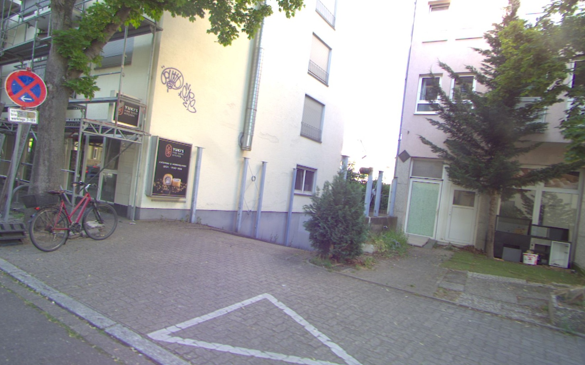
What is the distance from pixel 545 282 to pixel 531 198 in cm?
639

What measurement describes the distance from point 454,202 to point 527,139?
3.09 m

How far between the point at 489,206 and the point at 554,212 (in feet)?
19.8

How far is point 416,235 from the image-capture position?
13.2 metres

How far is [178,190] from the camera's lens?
10310mm

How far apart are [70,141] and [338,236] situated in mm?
10231

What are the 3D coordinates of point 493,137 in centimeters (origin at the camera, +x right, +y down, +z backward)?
(579, -124, -1023)

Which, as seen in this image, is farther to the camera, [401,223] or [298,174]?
[298,174]

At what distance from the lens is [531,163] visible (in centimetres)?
1176

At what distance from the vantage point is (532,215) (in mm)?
12234

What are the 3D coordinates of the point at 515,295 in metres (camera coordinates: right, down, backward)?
(3.87, 1.90, -6.06)

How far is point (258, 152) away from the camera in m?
13.6

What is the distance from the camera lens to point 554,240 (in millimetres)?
10636

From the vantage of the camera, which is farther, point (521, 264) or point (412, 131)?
point (412, 131)

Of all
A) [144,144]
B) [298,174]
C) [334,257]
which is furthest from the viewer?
[298,174]

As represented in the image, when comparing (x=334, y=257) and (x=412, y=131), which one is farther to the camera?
(x=412, y=131)

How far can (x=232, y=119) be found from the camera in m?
12.3

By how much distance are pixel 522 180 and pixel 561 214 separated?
7.49 m

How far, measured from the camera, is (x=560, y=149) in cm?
1143

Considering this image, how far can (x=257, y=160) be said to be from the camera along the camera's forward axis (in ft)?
44.6

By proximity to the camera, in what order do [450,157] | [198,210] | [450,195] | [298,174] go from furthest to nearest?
1. [298,174]
2. [450,195]
3. [198,210]
4. [450,157]

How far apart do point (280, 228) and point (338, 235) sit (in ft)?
28.0

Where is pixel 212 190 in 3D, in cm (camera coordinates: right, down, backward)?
(-271, 26, -1181)
